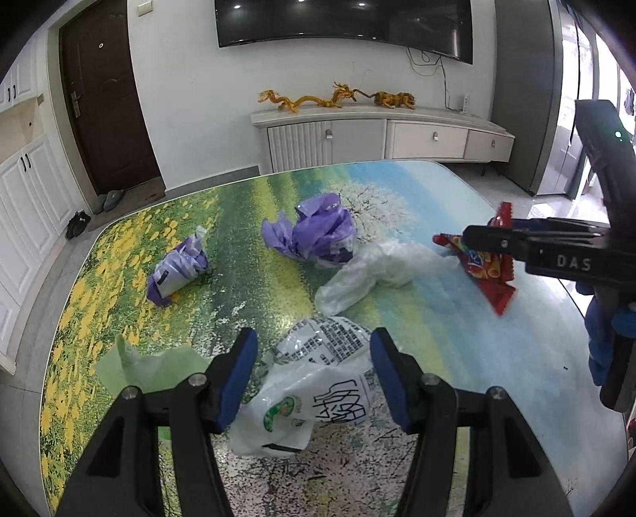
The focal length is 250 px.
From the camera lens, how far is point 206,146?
1.146 metres

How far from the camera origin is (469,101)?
1.235m

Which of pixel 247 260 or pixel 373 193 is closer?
pixel 247 260

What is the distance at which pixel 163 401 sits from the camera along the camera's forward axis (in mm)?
61

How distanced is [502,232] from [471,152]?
1.600 m

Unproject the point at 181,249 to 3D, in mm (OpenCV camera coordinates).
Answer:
(-111, -16, 182)

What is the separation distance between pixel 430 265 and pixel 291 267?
112 mm

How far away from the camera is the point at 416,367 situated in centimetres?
8.0

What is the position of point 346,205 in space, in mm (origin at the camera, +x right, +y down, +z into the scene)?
(35, -70, 267)

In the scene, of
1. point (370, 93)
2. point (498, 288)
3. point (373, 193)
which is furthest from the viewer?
point (370, 93)

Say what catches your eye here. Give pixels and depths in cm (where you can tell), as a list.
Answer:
- clear plastic bag [374,271]
- picture-topped table [457,358]: 13.8 cm
- crumpled white printed bag [318,394]: 9.0 cm
- pale green bag [159,362]: 10.0 cm

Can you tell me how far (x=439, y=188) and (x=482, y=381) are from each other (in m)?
0.258

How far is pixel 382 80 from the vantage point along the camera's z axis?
107.6cm

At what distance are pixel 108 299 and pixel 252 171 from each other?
4.229 ft

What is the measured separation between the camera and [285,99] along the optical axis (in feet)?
3.171

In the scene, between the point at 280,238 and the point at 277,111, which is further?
the point at 277,111

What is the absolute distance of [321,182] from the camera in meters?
0.308

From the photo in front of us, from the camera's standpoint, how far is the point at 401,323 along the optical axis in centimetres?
16.3
